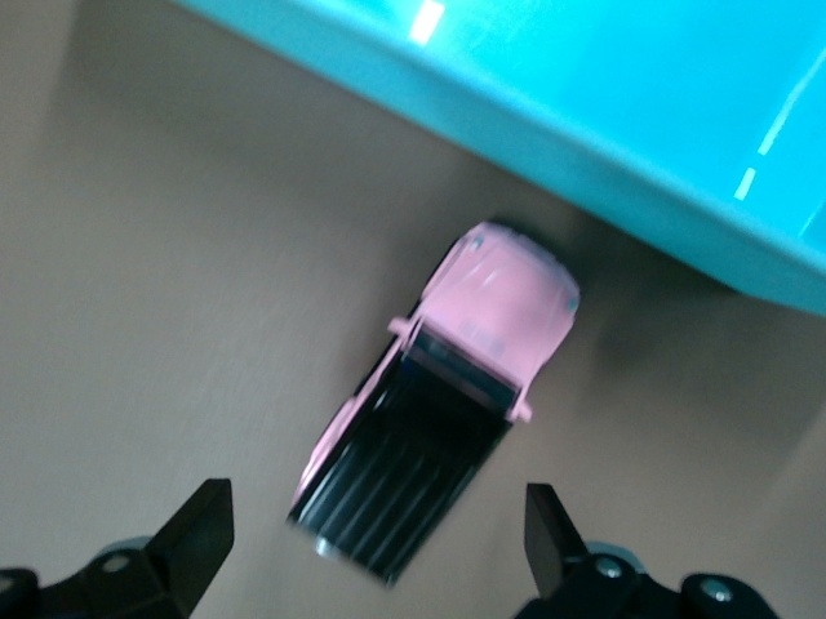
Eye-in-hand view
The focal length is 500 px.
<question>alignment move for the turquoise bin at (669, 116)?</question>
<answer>right 10.9 centimeters; up 13.1 centimeters</answer>
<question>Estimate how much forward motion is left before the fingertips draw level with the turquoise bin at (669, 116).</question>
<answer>~4.3 centimeters</answer>
